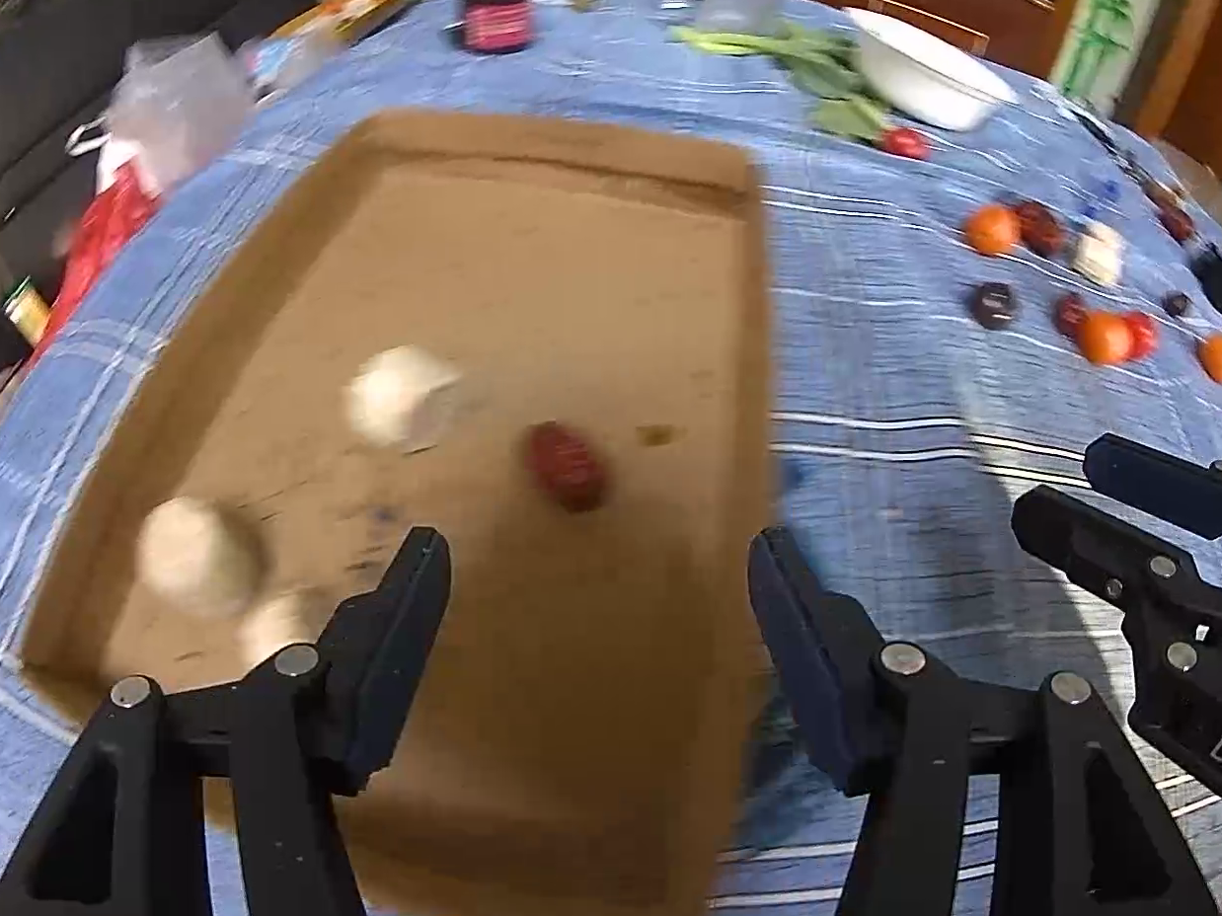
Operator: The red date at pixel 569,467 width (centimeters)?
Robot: 2.1 cm
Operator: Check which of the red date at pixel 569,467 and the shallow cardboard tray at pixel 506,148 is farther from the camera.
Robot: the shallow cardboard tray
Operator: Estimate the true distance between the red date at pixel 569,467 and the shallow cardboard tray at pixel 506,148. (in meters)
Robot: 0.181 m
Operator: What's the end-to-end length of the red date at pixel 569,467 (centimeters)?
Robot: 3.3 cm
